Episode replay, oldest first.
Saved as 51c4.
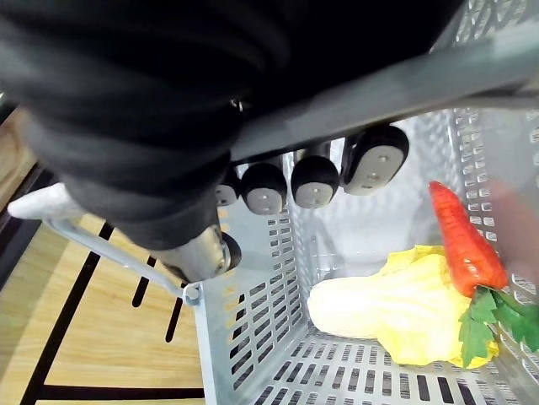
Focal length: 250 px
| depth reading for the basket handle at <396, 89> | 0.059 m |
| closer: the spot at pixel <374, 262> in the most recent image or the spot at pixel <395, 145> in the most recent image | the spot at pixel <395, 145> in the most recent image |
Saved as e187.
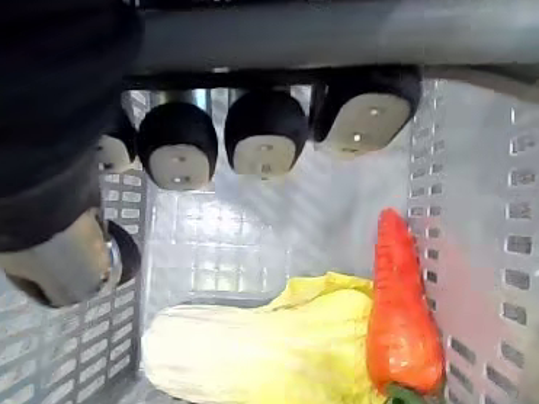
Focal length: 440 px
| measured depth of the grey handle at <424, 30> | 0.069 m |
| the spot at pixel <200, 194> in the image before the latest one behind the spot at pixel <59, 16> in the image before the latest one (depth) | 0.031 m |
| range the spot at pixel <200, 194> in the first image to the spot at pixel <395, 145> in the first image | 0.057 m |
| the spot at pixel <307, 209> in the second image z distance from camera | 0.361 m |
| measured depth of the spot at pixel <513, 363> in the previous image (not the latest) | 0.185 m |
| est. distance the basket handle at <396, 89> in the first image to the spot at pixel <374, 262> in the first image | 0.315 m |
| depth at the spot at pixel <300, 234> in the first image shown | 0.363 m |
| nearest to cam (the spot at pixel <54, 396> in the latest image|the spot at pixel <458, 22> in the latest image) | the spot at pixel <458, 22> in the latest image |
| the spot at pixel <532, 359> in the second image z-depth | 0.176 m |
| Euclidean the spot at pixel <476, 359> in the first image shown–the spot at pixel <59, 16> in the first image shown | 0.306 m |
